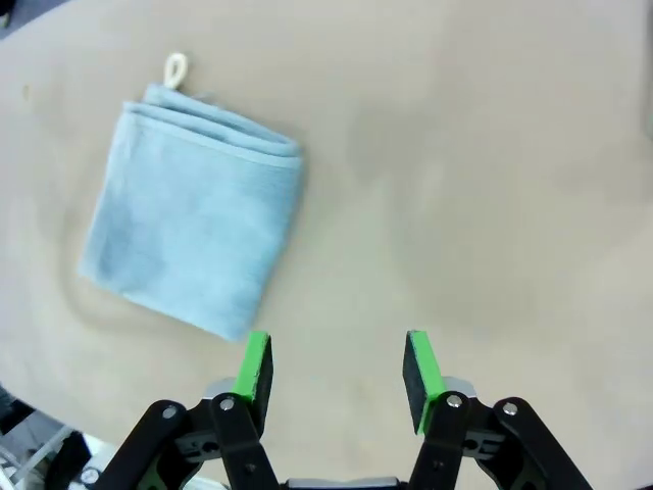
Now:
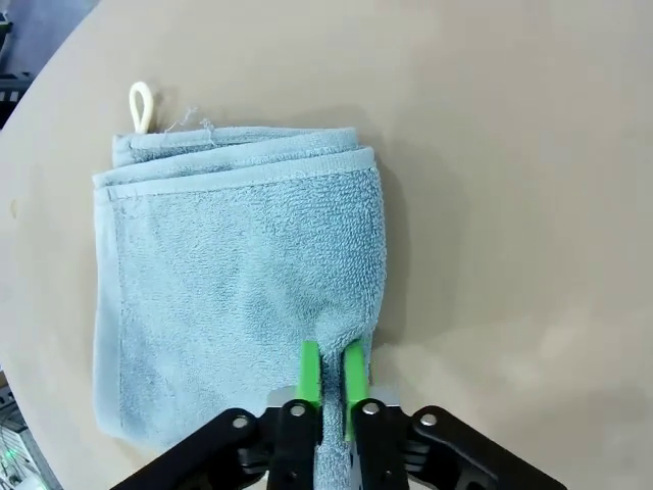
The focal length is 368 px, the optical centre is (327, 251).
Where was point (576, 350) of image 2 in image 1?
[371, 297]
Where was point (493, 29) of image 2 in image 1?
[382, 120]
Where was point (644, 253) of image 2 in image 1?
[423, 259]
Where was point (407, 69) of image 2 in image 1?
[329, 125]
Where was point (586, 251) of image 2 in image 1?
[388, 246]
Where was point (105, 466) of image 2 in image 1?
[35, 322]
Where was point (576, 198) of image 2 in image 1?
[390, 219]
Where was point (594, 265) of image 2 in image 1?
[390, 255]
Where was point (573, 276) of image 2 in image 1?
[377, 256]
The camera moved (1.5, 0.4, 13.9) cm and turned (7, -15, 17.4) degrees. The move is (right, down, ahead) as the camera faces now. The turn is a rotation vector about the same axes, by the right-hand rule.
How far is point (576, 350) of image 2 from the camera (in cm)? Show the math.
In image 1: (371, 297)
Lens distortion: too large to triangulate
Depth by eye ≈ 13.1 cm
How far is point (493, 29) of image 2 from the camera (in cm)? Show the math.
In image 1: (382, 120)
Lens distortion: too large to triangulate
Depth by eye ≈ 11.9 cm
